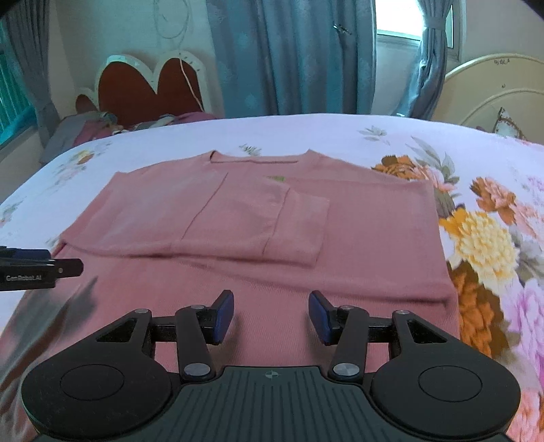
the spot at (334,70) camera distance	103 centimeters
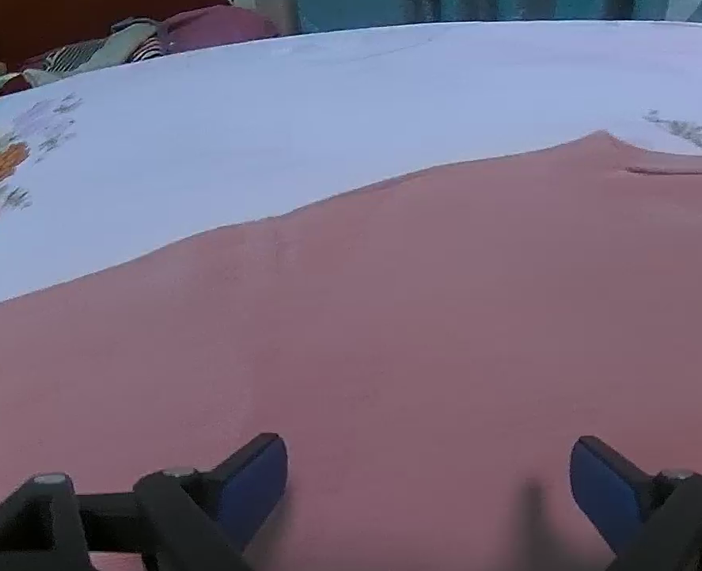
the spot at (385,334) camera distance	25 centimeters
